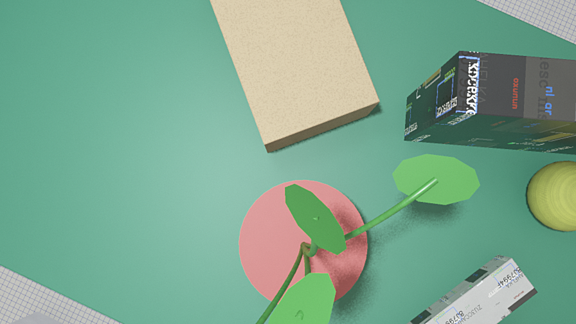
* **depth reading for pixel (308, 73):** 541mm
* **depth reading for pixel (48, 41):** 636mm
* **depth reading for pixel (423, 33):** 637mm
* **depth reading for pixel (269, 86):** 540mm
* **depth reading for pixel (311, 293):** 242mm
